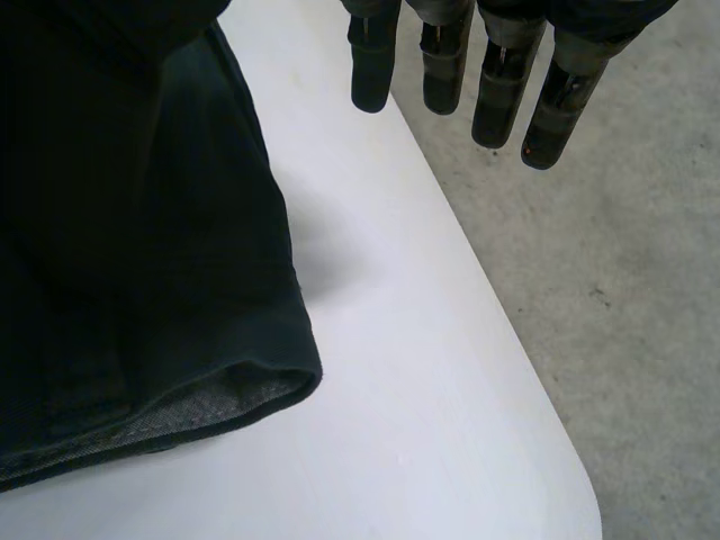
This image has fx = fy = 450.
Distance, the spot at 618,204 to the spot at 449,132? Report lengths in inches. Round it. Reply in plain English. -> distance from the spot at 618,204 to the spot at 449,132 is roughly 8 in
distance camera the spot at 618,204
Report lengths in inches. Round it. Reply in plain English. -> The spot at 618,204 is at a depth of 19 in.
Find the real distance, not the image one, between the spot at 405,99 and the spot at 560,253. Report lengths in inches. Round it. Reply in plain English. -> The segment joining the spot at 405,99 and the spot at 560,253 has a length of 11 in.
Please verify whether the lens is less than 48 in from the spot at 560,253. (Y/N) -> Y
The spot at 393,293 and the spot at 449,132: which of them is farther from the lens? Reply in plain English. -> As for the spot at 393,293 and the spot at 449,132, the farther away is the spot at 449,132.
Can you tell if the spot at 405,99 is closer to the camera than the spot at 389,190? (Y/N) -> N
